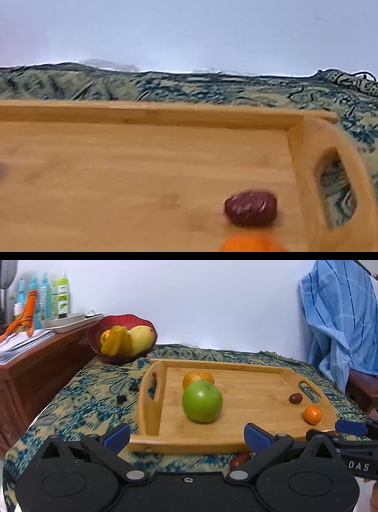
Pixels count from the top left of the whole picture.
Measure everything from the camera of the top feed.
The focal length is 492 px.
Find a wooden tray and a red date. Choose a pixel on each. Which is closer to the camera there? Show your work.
Wooden tray: pixel (119, 198), depth ≈ 31.9 cm
Red date: pixel (251, 208), depth ≈ 27.7 cm
Comparison: 27.7 < 31.9
Closer: red date
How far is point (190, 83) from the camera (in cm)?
60.0
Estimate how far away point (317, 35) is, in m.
0.685
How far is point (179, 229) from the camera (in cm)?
28.6
